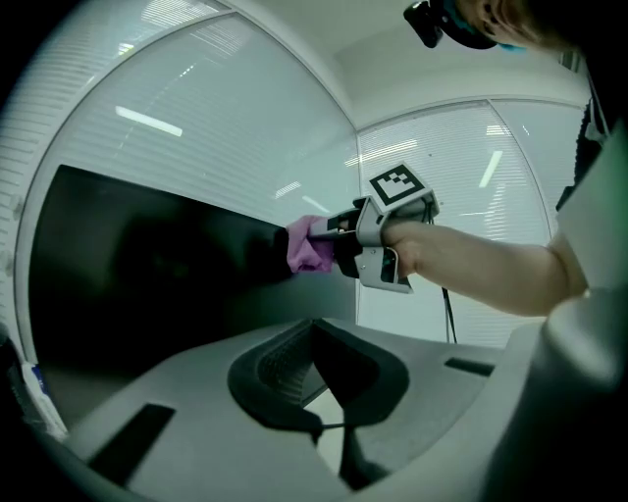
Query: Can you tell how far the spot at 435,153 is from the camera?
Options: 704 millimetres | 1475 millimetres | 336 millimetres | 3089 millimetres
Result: 704 millimetres
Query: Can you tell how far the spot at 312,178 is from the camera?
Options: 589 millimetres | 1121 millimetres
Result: 589 millimetres
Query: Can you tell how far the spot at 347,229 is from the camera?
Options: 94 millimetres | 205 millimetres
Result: 205 millimetres
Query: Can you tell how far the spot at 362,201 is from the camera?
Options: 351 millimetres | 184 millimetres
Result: 184 millimetres
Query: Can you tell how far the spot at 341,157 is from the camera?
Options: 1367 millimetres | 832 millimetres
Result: 832 millimetres
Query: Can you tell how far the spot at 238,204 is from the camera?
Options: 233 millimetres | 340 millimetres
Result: 340 millimetres
